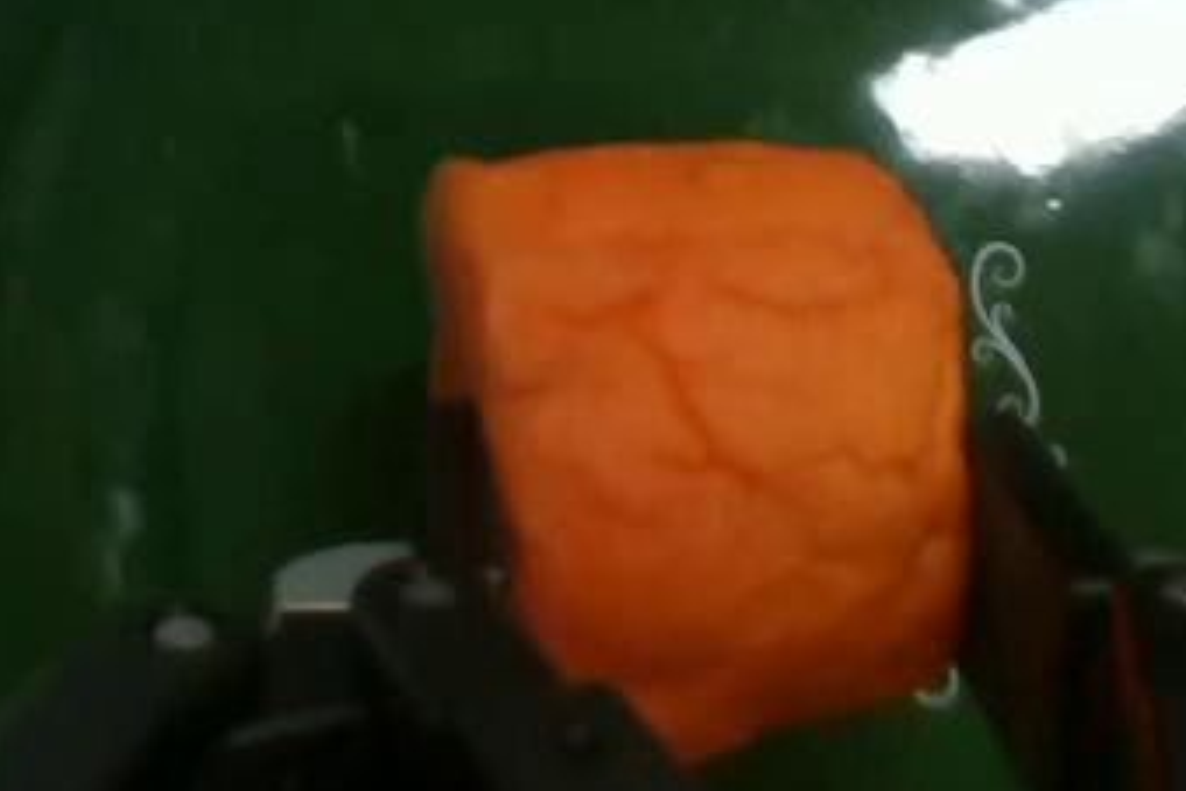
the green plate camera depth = 0.259 metres
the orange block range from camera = 0.178 metres
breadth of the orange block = 0.041 metres
